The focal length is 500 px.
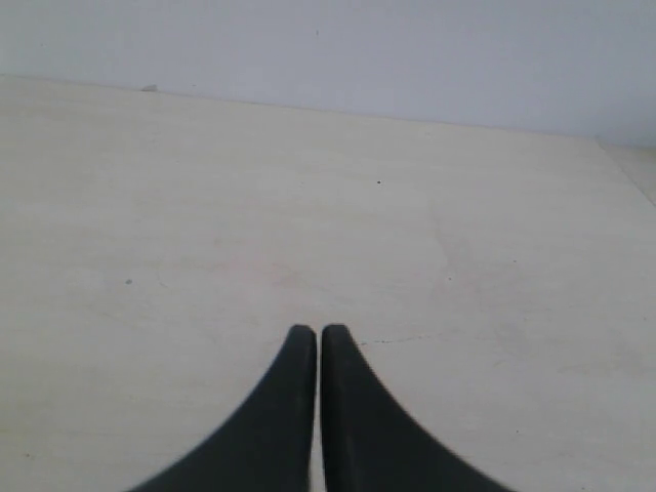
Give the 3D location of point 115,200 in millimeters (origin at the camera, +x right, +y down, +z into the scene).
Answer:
(-193, -23, 464)

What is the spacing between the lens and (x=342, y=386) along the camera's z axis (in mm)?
87

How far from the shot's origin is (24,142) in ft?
1.753

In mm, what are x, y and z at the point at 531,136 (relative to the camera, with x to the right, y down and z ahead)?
(277, -120, 688)

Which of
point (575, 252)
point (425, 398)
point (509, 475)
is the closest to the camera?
point (509, 475)

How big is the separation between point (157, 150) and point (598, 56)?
534 millimetres

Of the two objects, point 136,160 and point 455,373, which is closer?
point 455,373

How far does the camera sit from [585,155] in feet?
2.151

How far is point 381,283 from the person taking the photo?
0.407 m

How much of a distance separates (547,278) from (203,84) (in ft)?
1.579

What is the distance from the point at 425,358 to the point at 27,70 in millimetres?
635

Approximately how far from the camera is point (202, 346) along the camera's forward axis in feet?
1.101

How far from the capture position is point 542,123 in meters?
0.684

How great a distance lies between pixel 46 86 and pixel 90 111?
101 mm

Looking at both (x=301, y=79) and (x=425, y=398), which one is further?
(x=301, y=79)

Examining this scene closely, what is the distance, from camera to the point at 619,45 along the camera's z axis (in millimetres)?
611

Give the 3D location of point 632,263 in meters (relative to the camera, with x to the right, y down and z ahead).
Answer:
(0.280, 0.035, 0.467)

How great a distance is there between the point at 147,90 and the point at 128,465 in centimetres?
53.0

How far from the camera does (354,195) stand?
0.516m

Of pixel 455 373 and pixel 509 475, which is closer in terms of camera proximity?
pixel 509 475

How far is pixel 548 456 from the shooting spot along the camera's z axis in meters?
0.297

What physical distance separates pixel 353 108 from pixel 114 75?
1.037 ft

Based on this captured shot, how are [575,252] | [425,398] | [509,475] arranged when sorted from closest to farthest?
1. [509,475]
2. [425,398]
3. [575,252]
